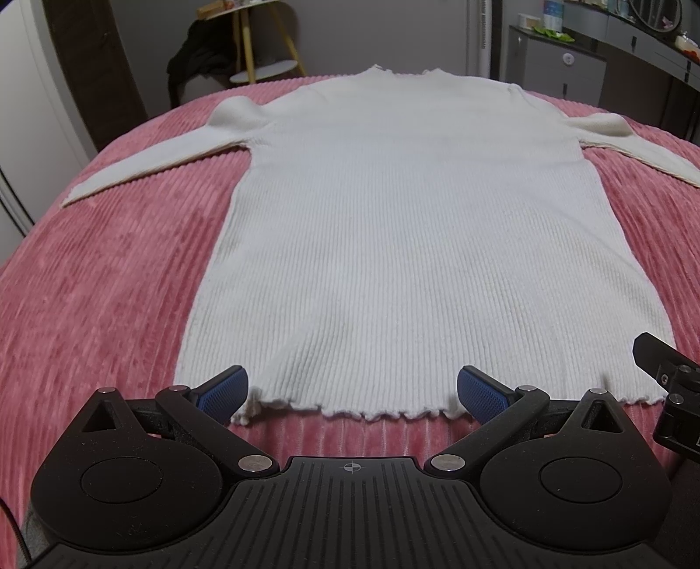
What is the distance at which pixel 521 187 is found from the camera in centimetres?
26.6

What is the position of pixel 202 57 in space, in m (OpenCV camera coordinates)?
(-0.791, -1.251, 1.288)

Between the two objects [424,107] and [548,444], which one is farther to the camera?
[424,107]

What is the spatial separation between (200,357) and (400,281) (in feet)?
0.474

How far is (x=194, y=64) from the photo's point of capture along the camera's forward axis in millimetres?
1298

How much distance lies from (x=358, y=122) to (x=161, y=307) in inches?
12.18

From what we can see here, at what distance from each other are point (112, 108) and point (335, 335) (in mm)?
3064

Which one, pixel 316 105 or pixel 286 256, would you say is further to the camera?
pixel 316 105

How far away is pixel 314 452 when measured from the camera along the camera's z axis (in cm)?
16.2

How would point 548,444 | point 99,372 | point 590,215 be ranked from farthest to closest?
point 590,215 → point 99,372 → point 548,444

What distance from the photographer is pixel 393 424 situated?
0.168 m

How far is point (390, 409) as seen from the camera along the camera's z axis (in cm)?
17.1

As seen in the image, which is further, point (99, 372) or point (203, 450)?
point (99, 372)

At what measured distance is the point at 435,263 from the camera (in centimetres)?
22.7

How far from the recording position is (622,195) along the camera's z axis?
25.7cm

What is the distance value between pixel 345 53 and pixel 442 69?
547 mm

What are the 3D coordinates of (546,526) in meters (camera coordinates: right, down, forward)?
(0.035, 0.042, 0.039)

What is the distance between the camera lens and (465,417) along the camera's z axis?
165 mm

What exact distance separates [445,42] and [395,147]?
1611 mm

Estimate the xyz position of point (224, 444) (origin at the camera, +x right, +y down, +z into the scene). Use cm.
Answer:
(-3.0, 3.6, 6.8)

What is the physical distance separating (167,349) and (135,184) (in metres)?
0.308

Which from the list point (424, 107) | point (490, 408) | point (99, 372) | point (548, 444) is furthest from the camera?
point (424, 107)

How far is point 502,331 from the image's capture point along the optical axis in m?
0.189
